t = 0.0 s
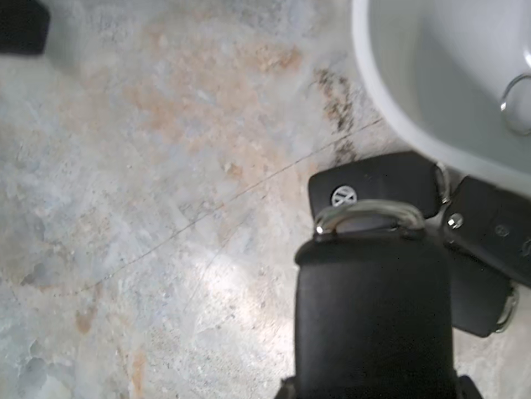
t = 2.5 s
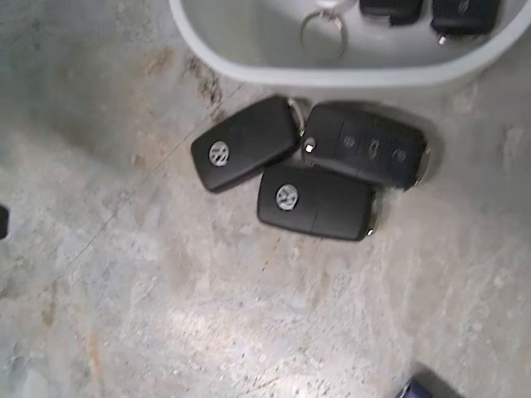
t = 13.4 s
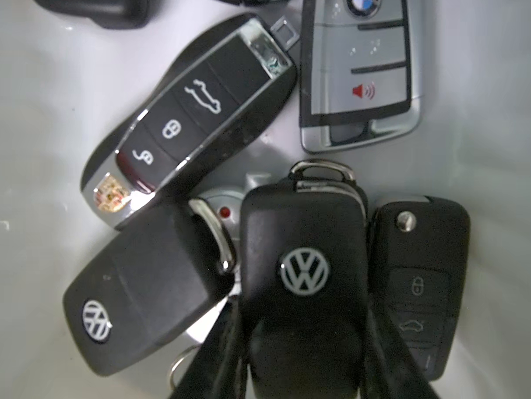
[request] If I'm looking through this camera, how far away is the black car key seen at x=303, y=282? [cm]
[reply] 8.3 centimeters.
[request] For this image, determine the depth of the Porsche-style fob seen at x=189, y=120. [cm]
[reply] 9.4 centimeters.
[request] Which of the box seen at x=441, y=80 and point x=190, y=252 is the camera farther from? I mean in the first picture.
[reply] Point x=190, y=252.
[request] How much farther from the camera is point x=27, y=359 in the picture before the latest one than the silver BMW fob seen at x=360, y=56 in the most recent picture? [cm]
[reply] 20.3 centimeters.
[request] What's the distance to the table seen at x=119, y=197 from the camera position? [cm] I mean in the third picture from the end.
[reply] 24.3 centimeters.
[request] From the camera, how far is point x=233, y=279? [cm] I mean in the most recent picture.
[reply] 10.1 centimeters.
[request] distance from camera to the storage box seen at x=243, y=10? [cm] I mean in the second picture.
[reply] 26.7 centimeters.
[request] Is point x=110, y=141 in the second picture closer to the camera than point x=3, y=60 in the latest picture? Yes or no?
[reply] No.
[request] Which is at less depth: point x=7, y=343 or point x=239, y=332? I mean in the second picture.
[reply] Point x=239, y=332.
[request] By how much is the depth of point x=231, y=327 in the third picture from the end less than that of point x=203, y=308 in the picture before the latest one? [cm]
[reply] 4.8 centimeters.
